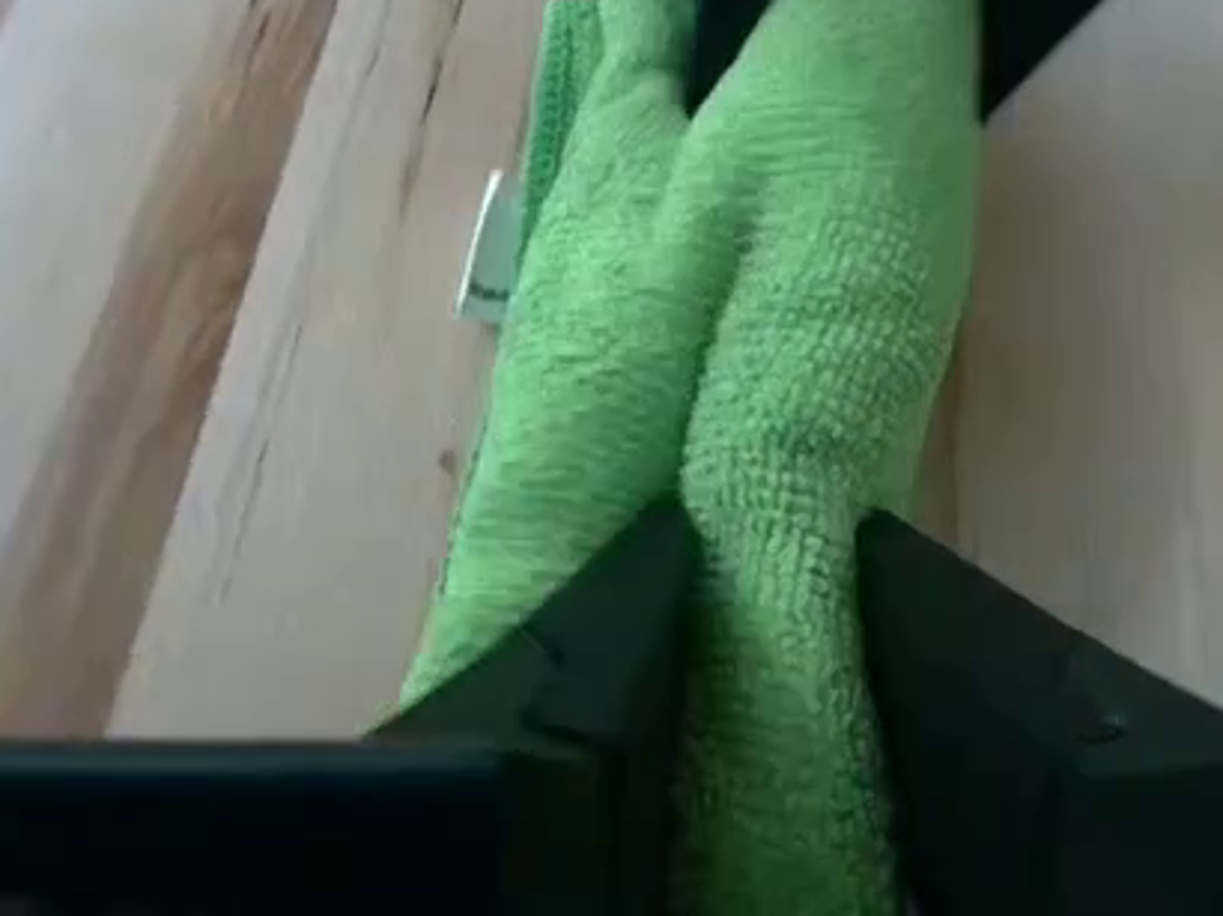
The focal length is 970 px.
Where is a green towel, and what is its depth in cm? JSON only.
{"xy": [741, 264], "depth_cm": 11.4}
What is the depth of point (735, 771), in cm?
9.2
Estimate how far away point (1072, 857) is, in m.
0.059
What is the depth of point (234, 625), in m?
0.106
